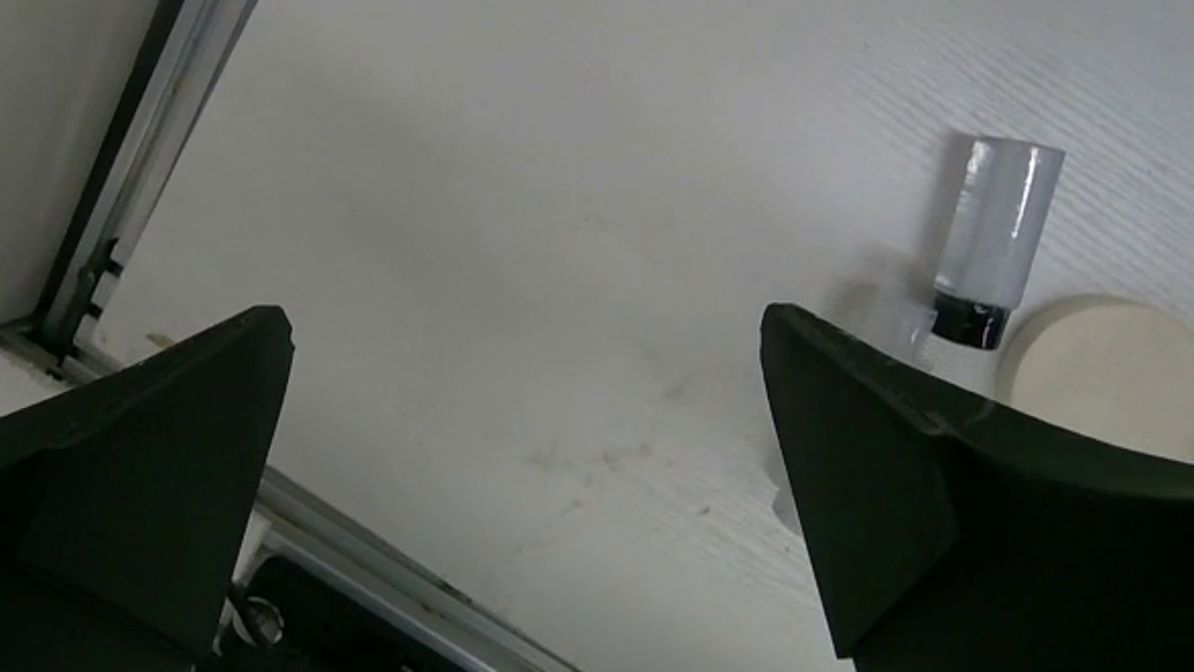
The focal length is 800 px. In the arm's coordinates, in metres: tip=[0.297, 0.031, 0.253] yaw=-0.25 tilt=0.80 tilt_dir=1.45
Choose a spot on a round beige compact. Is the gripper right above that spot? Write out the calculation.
Round beige compact: pixel (1097, 364)
Where the gripper would land: (608, 217)
Gap right in the picture ≈ 0.226 m
Gap up in the picture ≈ -0.068 m
Picture right, in the arm's axes = (cos(yaw), sin(yaw)) = (cos(-0.25), sin(-0.25)) = (0.969, -0.247)
Picture up, in the arm's axes = (-sin(yaw), cos(yaw)) = (0.247, 0.969)
Move = gap right · picture right + gap up · picture up = 0.226 · (0.969, -0.247) + (-0.068) · (0.247, 0.969) = (0.202, -0.122) m
Target = tip + move = (0.297, 0.031) + (0.202, -0.122) = (0.499, -0.091) m
Distance to move = √(0.202² + (-0.122)²) = 0.236 m
Lined up (within 0.02 m)? 0.236 ≥ 0.02, so no
